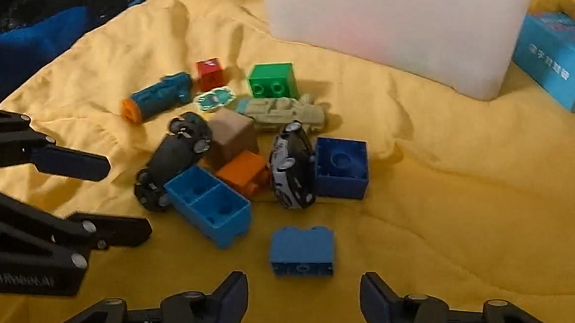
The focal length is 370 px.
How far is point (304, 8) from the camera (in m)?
0.311
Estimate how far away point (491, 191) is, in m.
0.211
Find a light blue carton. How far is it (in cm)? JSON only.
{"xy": [564, 61], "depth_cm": 26.8}
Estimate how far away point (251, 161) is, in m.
0.216
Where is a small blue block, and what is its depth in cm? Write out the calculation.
Location: (303, 252)
Edge pixels: (269, 251), (334, 251)
Apparent size = 334 - 269 = 65 px
Actual size ~ 3.2 cm
Depth = focal length * actual size / apparent size = 370 * 3.2 / 65 = 18.2 cm
